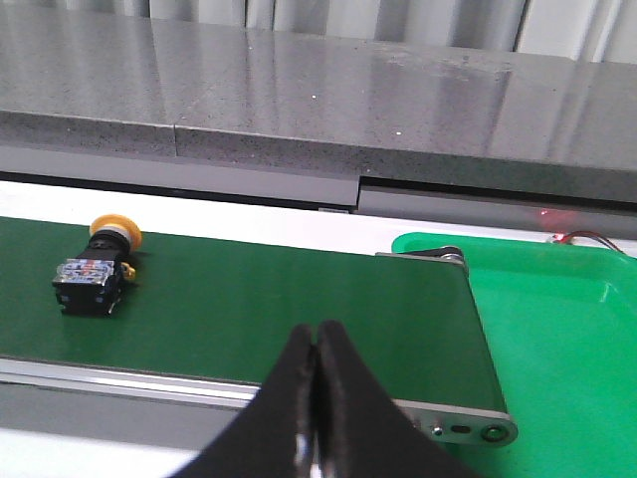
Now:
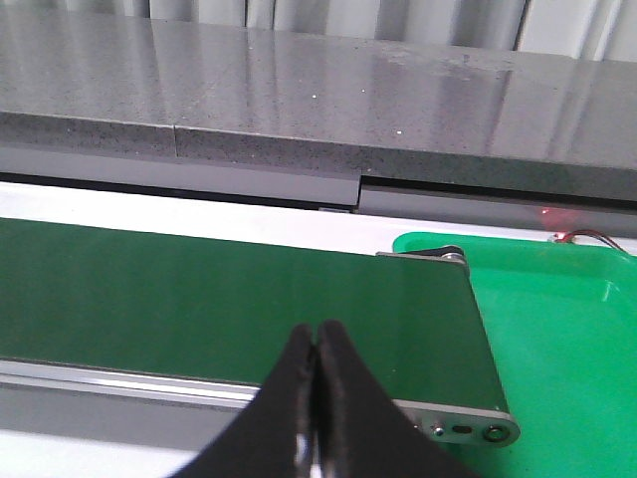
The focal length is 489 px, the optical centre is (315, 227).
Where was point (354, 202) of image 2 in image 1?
[354, 202]
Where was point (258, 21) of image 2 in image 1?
[258, 21]
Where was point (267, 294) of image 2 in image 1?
[266, 294]
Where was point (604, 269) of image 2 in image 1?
[603, 270]
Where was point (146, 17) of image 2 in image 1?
[146, 17]
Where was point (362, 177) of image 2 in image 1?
[362, 178]
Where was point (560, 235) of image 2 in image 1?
[559, 236]
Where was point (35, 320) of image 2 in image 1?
[34, 319]
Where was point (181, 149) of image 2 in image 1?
[181, 149]
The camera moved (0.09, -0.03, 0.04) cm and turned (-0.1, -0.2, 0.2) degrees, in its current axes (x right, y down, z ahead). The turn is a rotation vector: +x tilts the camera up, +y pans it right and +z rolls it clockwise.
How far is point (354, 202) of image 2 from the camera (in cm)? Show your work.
Same point in image 1: (354, 202)
Lens distortion: small
With the camera's turn undone = (354, 202) rotated by (0.1, 0.2, -0.2) degrees = (356, 201)
Shift in x = 356 - 354 = 2 px, too small to triangulate
Depth ≈ 62.0 cm
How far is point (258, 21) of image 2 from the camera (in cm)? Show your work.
Same point in image 1: (258, 21)
Lens distortion: small
With the camera's turn undone = (258, 21) rotated by (0.1, 0.2, -0.2) degrees = (259, 20)
Shift in x = 259 - 258 = 1 px, too small to triangulate
Depth ≈ 107.4 cm
